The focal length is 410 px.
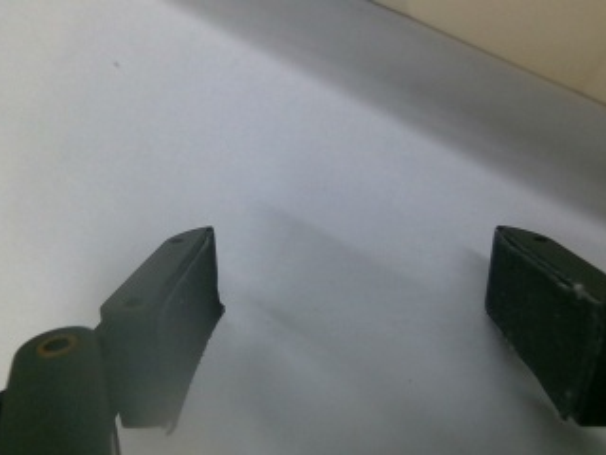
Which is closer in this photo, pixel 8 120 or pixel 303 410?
pixel 303 410

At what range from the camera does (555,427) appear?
3.65 inches

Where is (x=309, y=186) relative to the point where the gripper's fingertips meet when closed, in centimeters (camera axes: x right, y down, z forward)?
(-1.1, -1.9, 1.2)

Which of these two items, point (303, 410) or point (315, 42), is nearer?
point (303, 410)

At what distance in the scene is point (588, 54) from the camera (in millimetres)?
103

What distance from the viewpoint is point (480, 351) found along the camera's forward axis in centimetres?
10.1

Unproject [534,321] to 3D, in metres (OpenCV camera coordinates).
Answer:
(0.042, 0.017, 0.073)

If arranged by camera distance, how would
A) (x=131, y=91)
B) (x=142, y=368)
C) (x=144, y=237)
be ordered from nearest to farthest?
(x=142, y=368) < (x=144, y=237) < (x=131, y=91)

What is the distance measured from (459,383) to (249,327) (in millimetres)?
56

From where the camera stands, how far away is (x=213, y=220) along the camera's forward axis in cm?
12.6

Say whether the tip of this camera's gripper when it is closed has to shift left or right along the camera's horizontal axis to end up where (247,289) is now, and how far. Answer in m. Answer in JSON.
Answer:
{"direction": "left", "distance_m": 0.029}

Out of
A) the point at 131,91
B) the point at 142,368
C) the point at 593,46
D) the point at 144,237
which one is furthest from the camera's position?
the point at 131,91

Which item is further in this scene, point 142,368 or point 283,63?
point 283,63

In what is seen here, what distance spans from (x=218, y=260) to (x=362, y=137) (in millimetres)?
57

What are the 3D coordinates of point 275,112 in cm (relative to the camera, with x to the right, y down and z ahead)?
(-0.9, -3.7, 13.5)

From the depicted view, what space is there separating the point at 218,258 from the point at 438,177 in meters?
0.068

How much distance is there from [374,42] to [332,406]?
0.369 feet

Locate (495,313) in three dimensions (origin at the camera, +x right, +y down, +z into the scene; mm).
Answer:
(47, 21, 100)

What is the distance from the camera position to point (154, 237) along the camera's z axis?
0.128 metres

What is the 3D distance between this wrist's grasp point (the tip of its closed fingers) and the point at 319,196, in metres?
0.020

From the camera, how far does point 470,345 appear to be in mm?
102

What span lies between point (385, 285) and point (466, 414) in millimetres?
37

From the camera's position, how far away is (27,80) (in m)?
0.162

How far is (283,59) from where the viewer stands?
0.462 feet

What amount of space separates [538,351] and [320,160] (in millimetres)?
78

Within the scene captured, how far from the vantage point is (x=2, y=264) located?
136mm

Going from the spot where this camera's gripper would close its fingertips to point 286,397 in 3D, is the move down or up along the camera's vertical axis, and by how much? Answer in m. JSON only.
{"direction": "down", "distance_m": 0.038}
